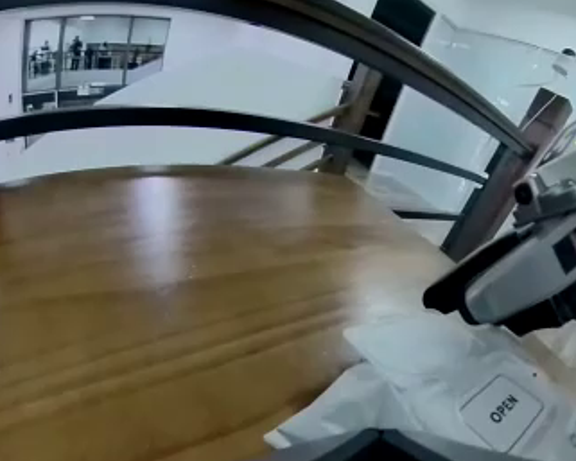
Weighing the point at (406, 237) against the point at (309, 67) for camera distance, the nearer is the point at (406, 237).
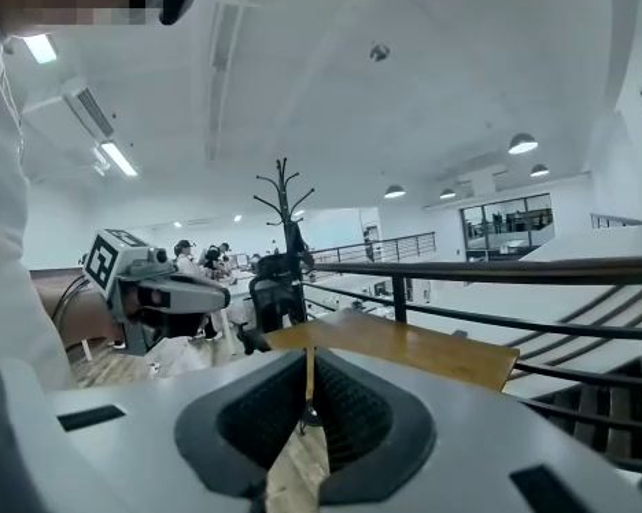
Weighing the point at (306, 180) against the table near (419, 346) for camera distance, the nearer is the table near (419, 346).
